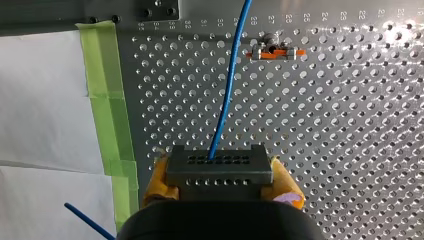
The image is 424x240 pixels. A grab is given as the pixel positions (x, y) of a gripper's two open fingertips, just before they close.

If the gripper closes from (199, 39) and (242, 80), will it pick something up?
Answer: No

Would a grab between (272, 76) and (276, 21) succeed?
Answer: Yes

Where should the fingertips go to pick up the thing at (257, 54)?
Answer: [[272, 70], [275, 28]]

